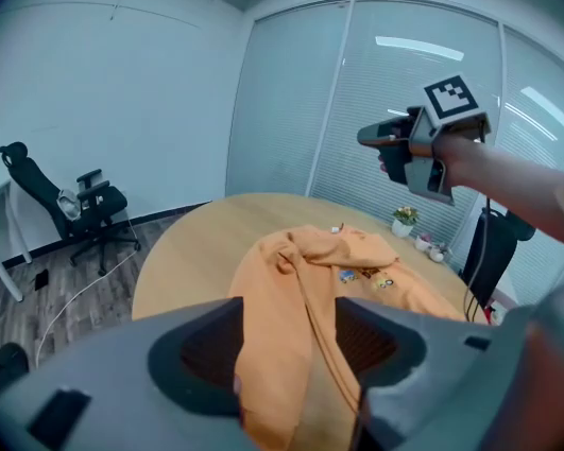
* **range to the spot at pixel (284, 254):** 30.7cm
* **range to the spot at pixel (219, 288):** 25.6cm
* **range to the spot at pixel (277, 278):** 29.7cm
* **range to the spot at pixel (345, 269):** 35.2cm
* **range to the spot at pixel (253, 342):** 18.7cm
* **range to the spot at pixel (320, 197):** 119.7cm
